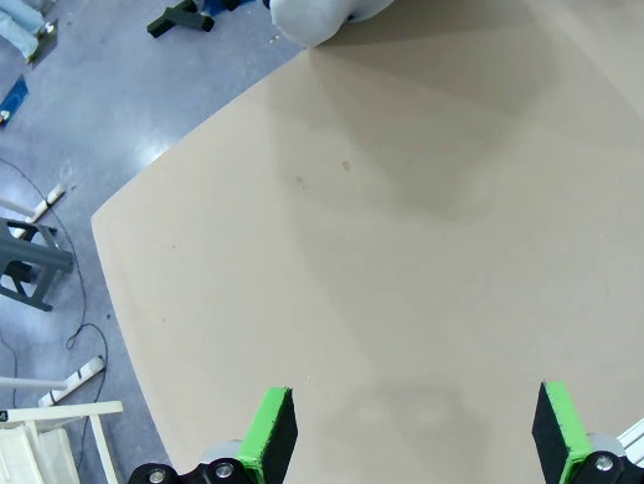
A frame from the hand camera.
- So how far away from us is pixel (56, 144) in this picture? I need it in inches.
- I'd say 83.5 inches.
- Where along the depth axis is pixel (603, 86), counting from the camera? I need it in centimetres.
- The camera is 41.2 centimetres from pixel (603, 86).
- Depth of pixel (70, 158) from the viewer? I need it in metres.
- Maybe 2.042 metres.
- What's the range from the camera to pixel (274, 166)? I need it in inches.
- About 20.8 inches from the camera.
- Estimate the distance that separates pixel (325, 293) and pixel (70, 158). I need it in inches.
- I'd say 82.9 inches.
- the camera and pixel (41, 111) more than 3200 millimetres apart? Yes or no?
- no
